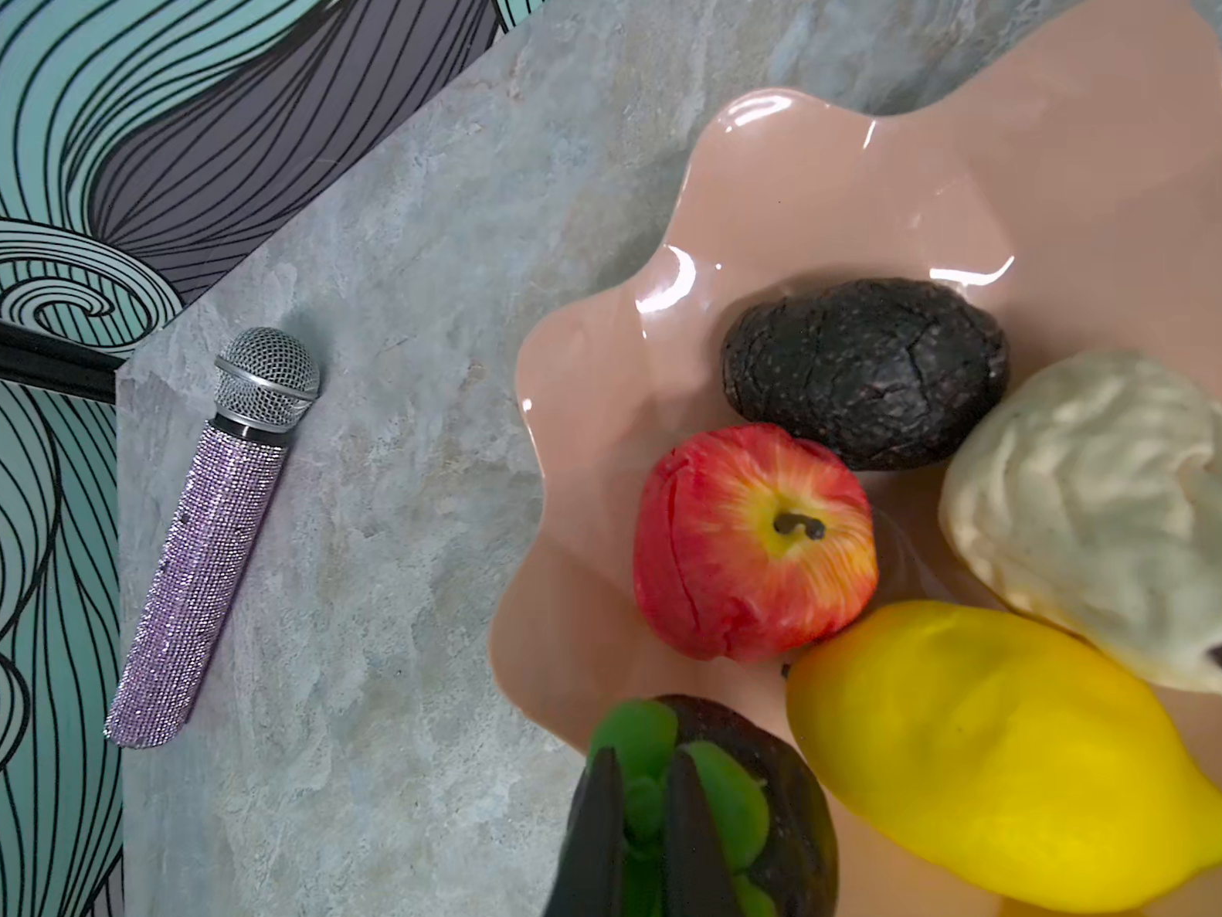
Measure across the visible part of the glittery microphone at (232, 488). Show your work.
True size ≈ 24.1 cm
Opposite edges: (154, 746), (281, 331)
Size in pixels = √((281 - 154)² + (746 - 331)²) = 434 px
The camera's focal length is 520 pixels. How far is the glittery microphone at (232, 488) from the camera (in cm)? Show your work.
Depth = focal length · true size / size in pixels = 520 · 24.1 / 434 = 28.9 cm
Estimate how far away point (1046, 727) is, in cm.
10.4
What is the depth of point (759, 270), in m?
0.181
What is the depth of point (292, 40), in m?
0.308
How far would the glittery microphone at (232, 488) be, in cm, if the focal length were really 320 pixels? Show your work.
Depth = focal length · true size / size in pixels = 320 · 24.1 / 434 = 17.8 cm
